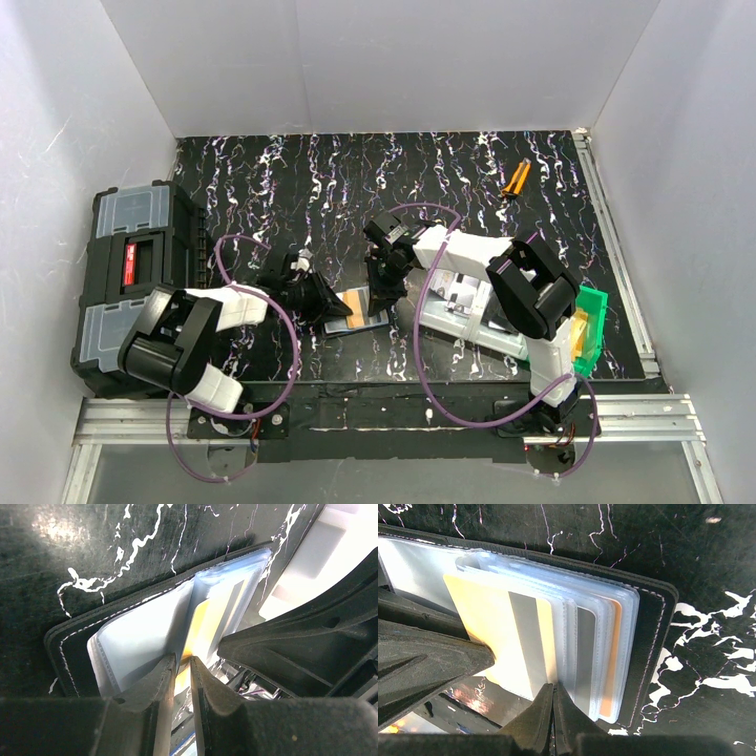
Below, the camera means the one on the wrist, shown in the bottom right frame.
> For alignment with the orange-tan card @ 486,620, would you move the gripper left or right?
left
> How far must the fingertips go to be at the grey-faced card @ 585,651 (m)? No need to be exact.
0.04
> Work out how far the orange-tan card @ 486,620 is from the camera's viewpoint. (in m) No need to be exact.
0.13
